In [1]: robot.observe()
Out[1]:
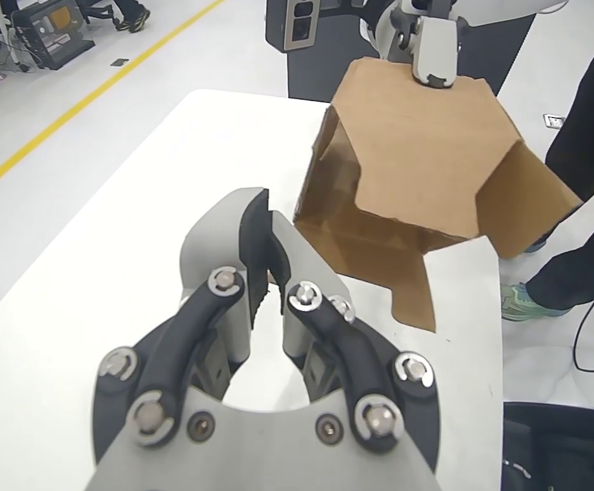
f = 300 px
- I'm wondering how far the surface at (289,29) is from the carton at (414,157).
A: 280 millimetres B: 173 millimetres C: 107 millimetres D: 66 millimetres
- B
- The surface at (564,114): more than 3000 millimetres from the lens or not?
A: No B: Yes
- A
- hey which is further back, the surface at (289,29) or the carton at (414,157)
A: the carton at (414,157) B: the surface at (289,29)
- B
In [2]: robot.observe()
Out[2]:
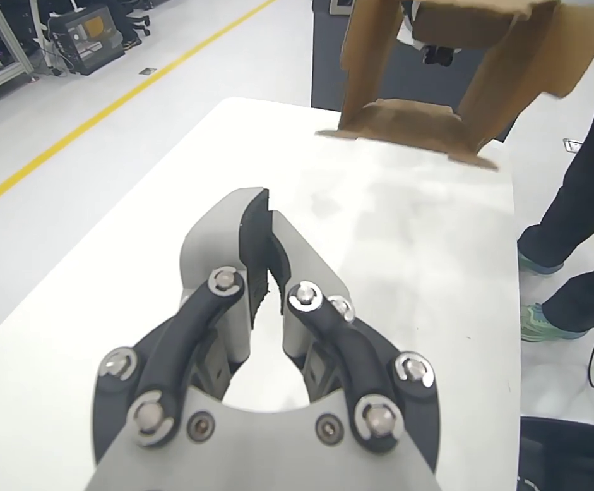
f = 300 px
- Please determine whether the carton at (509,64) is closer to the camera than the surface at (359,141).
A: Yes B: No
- A
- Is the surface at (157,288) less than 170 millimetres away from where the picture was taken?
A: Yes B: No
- B
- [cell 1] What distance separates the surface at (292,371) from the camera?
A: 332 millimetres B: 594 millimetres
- A
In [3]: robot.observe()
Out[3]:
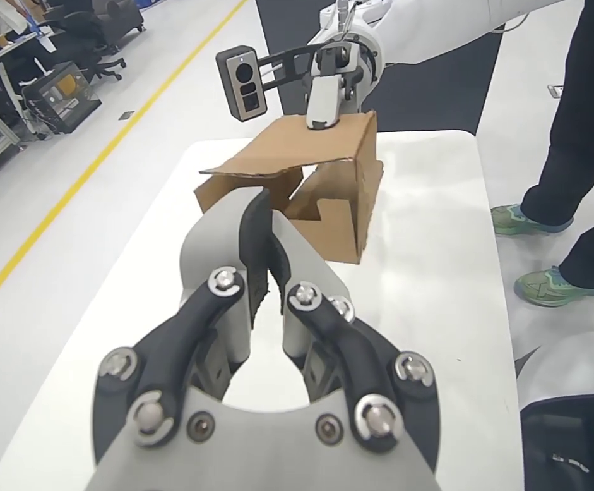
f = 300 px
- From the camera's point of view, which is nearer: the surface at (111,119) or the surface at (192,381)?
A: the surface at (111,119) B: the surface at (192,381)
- B
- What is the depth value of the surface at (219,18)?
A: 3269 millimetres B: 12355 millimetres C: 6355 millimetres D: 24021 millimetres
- A
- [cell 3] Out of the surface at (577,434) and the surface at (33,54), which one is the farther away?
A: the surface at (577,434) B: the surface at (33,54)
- B
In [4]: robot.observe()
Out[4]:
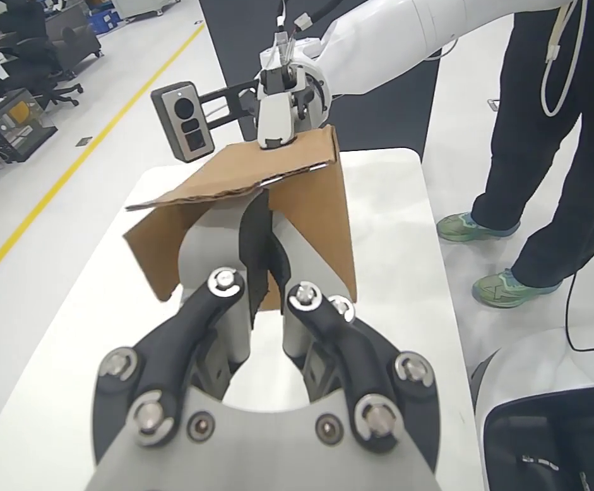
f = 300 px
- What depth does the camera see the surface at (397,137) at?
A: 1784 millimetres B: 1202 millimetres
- B
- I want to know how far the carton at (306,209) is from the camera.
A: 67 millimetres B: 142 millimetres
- B
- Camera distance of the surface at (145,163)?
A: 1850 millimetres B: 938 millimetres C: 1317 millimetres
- A
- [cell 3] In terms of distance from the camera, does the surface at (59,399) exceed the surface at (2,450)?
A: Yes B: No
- B
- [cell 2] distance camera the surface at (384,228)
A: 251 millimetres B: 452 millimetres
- B
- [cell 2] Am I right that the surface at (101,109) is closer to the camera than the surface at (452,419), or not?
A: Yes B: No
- B
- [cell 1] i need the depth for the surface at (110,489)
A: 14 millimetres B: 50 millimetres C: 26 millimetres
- B
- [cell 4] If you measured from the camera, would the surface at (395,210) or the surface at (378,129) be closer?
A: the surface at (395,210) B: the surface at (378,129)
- A
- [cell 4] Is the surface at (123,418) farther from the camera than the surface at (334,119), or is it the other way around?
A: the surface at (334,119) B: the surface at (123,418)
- A
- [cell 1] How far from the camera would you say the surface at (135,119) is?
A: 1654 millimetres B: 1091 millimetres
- A
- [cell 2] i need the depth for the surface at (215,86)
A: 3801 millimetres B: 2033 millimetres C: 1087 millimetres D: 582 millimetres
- B
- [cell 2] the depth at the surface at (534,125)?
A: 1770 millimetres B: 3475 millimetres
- A
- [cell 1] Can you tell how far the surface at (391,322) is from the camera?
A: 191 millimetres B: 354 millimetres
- B
